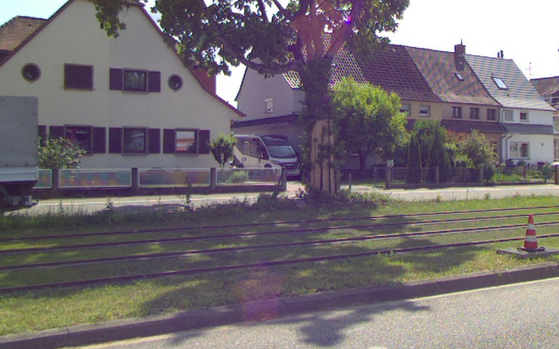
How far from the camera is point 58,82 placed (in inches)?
1062

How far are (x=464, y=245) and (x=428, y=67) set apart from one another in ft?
127

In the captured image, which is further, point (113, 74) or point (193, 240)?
point (113, 74)

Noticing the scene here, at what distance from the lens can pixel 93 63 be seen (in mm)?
27621

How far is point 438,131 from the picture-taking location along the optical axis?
109ft

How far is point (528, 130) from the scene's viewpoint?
47663mm

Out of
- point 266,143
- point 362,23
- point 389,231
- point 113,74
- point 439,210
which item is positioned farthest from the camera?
point 266,143

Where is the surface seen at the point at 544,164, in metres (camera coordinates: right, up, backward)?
(19.24, 0.64, -40.68)

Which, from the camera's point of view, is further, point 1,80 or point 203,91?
point 203,91

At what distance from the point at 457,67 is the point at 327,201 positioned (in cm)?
3564

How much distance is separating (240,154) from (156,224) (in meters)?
25.1

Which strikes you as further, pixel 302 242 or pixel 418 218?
pixel 418 218

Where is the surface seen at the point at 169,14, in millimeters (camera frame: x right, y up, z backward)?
(-3230, 4585, -17104)

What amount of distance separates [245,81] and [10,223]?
3237 centimetres

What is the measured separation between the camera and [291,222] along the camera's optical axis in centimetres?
1289

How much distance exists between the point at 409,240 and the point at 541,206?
26.8 ft

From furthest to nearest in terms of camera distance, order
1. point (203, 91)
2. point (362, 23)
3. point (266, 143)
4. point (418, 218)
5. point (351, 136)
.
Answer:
point (266, 143) → point (351, 136) → point (203, 91) → point (362, 23) → point (418, 218)

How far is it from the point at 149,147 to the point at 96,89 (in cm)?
366

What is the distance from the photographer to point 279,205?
1521 cm

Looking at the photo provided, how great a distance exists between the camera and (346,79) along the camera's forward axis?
3557cm

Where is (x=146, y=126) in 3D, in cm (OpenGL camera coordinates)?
(-653, 231, -2885)

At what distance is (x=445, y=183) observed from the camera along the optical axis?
2861 centimetres

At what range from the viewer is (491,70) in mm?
49451
